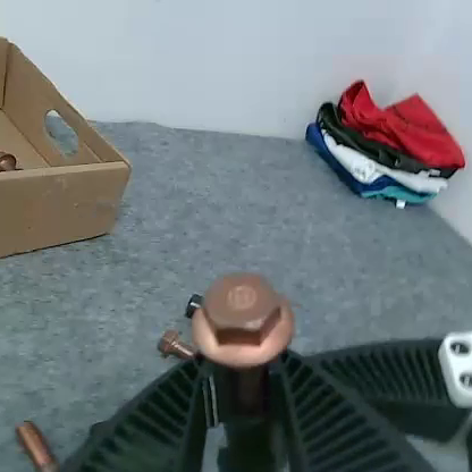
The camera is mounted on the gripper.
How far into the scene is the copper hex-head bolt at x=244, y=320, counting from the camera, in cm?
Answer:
That's 10.4 cm.
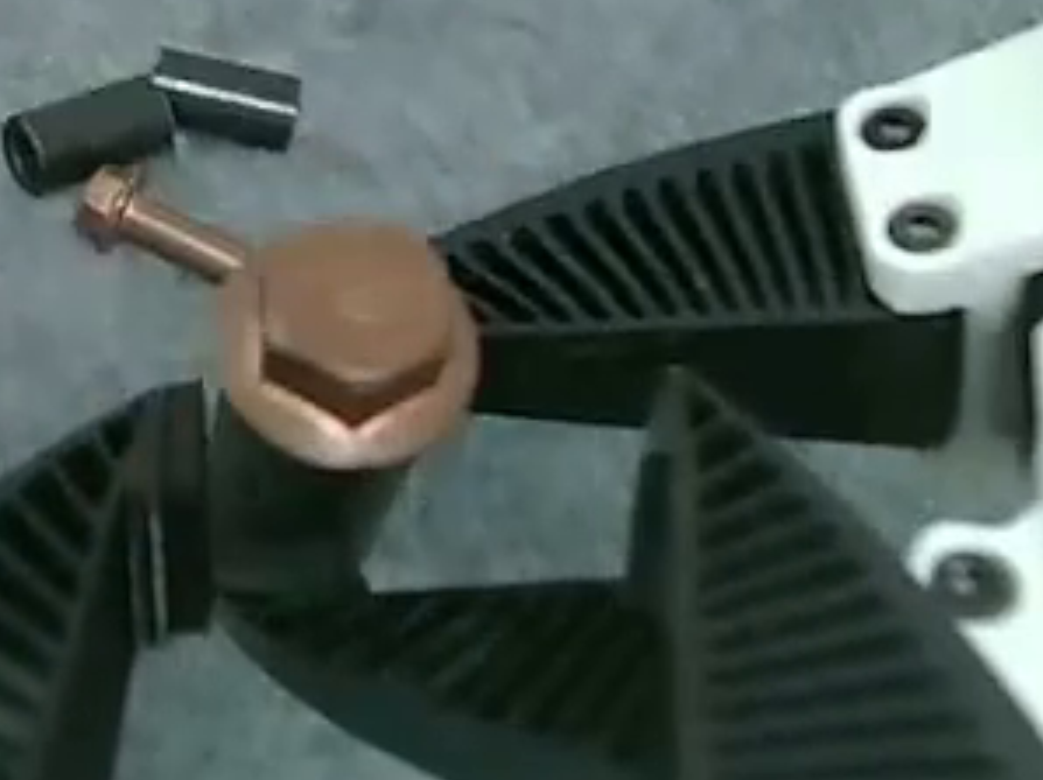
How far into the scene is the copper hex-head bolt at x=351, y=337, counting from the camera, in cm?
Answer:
That's 12.0 cm.
